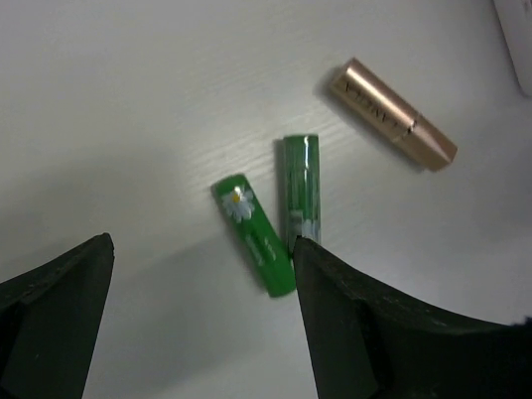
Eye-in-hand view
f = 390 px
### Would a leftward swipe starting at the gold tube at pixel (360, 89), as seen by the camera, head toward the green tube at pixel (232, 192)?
Yes.

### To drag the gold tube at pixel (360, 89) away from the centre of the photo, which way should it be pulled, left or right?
Right.

